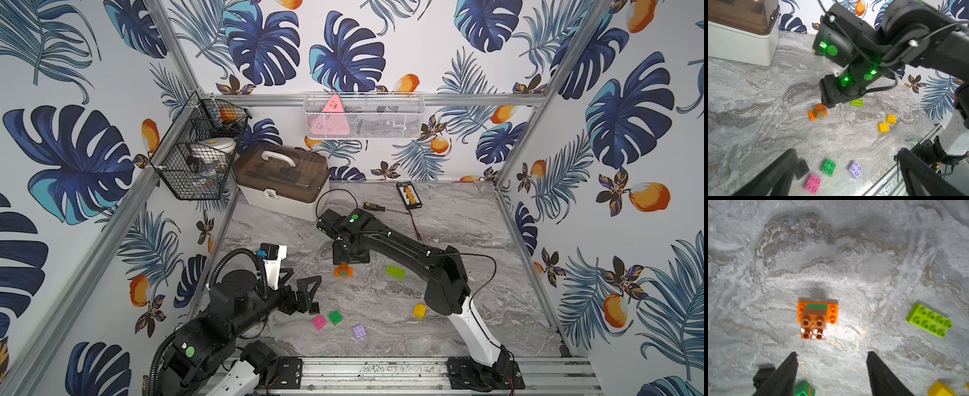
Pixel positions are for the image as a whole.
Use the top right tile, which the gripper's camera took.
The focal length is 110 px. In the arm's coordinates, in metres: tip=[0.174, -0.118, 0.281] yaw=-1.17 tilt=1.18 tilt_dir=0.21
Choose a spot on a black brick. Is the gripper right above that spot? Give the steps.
Black brick: at (802, 169)
Spot straight below the gripper: (805, 174)
Error right in the picture: about -0.014 m
Error up in the picture: about 0.010 m
Picture right, in the arm's axes = (cos(yaw), sin(yaw)) = (cos(-1.17), sin(-1.17)) = (0.390, -0.921)
Picture up, in the arm's axes = (-sin(yaw), cos(yaw)) = (0.921, 0.390)
Move = error right * picture right + error up * picture up = -0.014 * (0.390, -0.921) + 0.010 * (0.921, 0.390) = (0.004, 0.017) m
New position = tip + move = (0.174, -0.118) + (0.004, 0.017) = (0.178, -0.101) m
Length of the move = sqrt(0.004^2 + 0.017^2) = 0.017 m
Lined up (within 0.02 m)? 0.017 < 0.02, so yes
